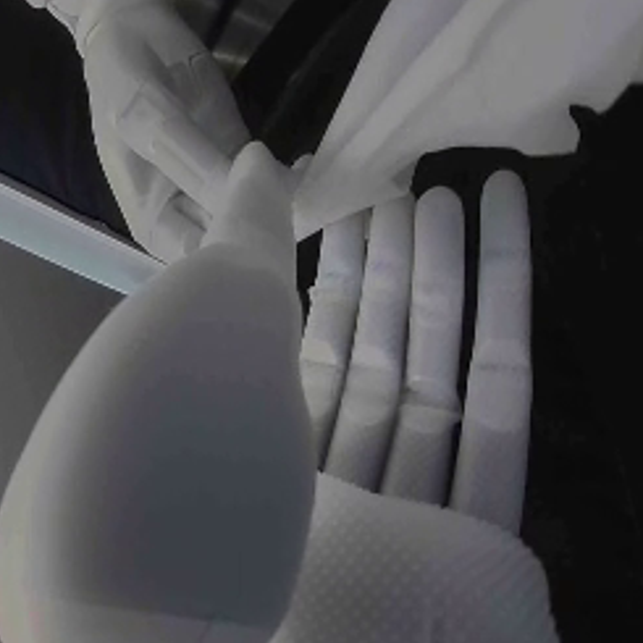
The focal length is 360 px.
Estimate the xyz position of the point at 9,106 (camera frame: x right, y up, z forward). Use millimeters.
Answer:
(-1120, 647, 874)

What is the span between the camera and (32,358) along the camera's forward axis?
1.010m

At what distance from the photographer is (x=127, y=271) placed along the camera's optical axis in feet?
4.775

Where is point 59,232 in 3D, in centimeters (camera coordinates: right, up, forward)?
(-111.6, 30.7, 123.4)

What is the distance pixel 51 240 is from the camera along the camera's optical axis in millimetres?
1194

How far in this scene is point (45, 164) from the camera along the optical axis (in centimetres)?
110.6

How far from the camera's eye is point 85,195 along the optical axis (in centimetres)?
128.0

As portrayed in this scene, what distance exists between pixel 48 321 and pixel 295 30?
122.3cm

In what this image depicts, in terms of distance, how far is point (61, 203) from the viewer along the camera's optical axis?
4.166 ft

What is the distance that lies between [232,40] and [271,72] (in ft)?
0.506

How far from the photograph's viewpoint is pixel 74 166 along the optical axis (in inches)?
45.57

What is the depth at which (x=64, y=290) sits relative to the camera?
1182mm

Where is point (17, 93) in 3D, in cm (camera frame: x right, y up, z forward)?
(-105.4, 66.5, 85.0)

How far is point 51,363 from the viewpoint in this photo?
1064 millimetres
